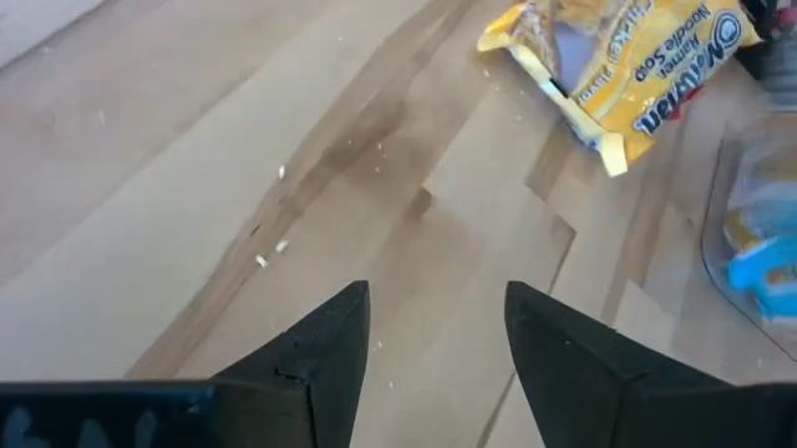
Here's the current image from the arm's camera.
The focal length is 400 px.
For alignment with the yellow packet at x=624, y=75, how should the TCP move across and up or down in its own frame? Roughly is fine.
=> The sideways and vertical offset from the gripper's axis to the yellow packet at x=624, y=75 is 11 centimetres to the right and 6 centimetres up.
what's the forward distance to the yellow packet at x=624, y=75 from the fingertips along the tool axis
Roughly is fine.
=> It's 13 centimetres.
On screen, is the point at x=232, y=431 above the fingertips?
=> No.
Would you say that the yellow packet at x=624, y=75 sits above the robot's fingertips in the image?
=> Yes.
